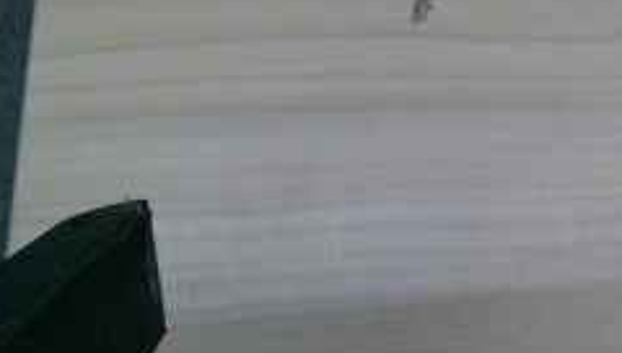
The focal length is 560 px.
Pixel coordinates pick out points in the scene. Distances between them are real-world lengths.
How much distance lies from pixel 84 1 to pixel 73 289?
129 millimetres

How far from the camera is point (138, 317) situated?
87 millimetres

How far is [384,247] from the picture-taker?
0.467 ft

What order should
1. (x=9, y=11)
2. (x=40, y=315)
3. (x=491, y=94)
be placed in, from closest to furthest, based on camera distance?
1. (x=40, y=315)
2. (x=491, y=94)
3. (x=9, y=11)

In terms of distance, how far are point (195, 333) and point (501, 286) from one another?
2.97 inches

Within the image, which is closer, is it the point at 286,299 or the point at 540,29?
the point at 286,299

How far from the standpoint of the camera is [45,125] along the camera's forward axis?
0.162 metres

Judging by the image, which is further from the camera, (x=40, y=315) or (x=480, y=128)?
(x=480, y=128)

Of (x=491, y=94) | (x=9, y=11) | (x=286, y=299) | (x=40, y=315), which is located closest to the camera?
(x=40, y=315)

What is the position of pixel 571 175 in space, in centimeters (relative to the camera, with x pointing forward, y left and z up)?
(14.9, -7.3, 0.1)

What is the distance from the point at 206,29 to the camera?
6.80 inches

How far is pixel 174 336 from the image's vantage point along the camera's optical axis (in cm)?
13.5

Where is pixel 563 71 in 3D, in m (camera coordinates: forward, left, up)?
(0.164, -0.076, 0.032)

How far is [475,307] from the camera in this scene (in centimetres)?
13.5

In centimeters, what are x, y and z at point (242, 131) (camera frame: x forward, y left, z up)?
(15.8, 1.8, 1.2)

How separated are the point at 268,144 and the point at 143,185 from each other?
0.033m

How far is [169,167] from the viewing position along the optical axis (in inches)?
6.07

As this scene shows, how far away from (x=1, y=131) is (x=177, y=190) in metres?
0.871

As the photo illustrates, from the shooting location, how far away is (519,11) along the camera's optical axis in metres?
0.174

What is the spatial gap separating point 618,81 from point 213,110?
11.9 cm

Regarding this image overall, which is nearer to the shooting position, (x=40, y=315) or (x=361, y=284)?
(x=40, y=315)

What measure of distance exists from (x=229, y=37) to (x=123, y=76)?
3.1 cm

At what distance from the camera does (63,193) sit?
15.3cm
